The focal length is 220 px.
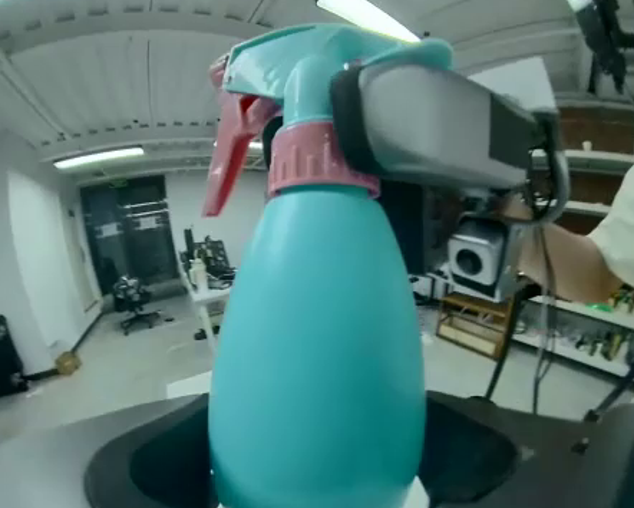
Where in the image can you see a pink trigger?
(225, 164)

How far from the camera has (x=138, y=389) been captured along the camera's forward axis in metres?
1.461

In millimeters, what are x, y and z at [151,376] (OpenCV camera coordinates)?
(-1740, 1228, 1676)

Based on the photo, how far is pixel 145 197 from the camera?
389.7cm

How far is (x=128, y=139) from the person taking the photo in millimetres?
2410

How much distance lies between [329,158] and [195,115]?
372.3cm

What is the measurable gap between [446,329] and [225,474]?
2654 mm

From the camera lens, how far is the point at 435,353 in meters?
1.911

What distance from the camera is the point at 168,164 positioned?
150.26 inches

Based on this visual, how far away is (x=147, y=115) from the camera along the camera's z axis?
226.8 centimetres

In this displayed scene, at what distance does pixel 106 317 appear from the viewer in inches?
117.44

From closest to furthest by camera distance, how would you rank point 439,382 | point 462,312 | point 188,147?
1. point 439,382
2. point 462,312
3. point 188,147

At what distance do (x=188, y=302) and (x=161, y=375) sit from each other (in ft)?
7.440

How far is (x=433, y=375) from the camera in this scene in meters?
1.614

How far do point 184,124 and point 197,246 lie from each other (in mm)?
2447

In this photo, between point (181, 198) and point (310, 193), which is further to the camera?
point (181, 198)

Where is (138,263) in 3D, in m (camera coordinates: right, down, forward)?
(-3.808, 0.079, 3.839)

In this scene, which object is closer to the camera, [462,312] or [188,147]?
[462,312]
